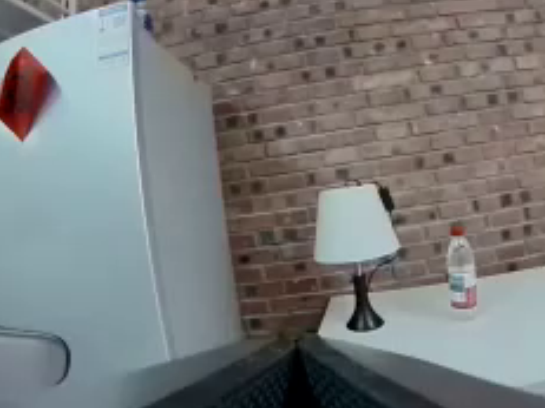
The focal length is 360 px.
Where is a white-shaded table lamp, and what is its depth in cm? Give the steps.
Location: (357, 234)
Endpoints: (314, 258), (383, 258)
Size in the image = 383 − 314 = 69 px
Real size ≈ 15.9 cm
Distance from the camera = focal length × real size / size in the image = 360 × 15.9 / 69 = 83.0 cm
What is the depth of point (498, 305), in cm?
81.5
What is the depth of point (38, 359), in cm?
11.5
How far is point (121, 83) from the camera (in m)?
0.619
